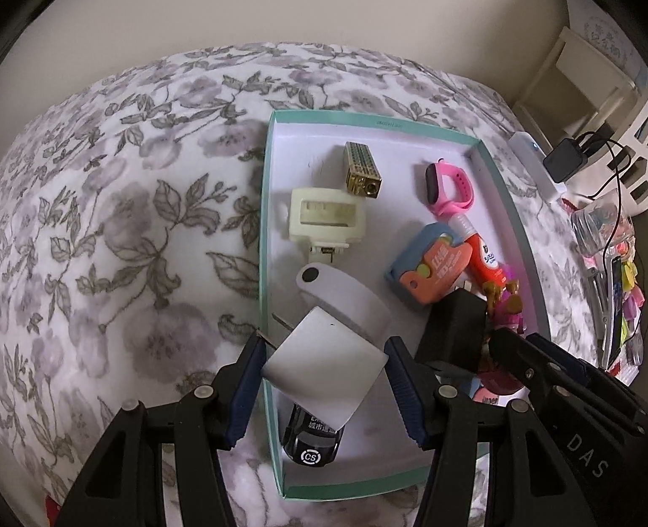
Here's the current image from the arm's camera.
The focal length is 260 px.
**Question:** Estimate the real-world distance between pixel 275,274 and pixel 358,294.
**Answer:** 0.069m

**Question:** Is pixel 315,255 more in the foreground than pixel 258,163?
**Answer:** Yep

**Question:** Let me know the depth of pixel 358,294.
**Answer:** 0.133m

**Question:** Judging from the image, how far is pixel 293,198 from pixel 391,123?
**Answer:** 0.141m

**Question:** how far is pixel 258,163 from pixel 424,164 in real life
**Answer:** 0.162m

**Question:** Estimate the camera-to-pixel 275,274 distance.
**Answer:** 0.177m

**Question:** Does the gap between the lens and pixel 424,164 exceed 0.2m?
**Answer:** Yep

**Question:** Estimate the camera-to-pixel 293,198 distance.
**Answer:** 0.166m

